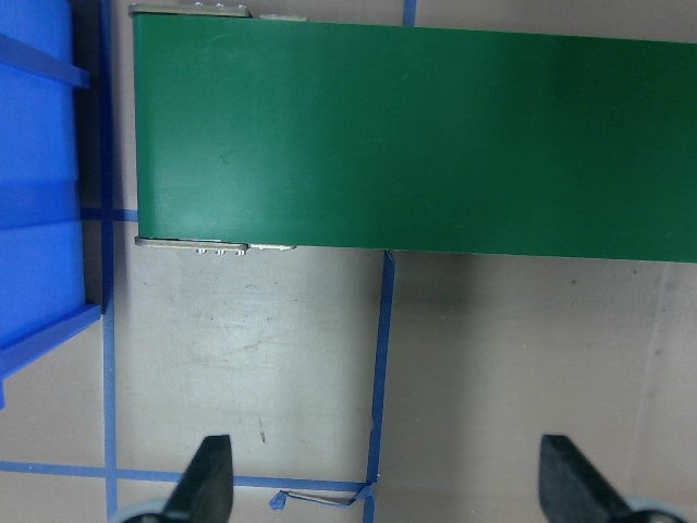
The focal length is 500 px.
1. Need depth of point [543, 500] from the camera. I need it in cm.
14.3 cm, roughly.
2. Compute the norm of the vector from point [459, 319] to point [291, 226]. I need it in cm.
~17.8 cm
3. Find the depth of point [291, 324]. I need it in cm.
Close to 44.2 cm.
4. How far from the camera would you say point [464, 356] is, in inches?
Looks like 17.7 in.
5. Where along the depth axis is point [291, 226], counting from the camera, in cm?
It's about 35.7 cm away.
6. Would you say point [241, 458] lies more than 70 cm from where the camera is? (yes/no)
No
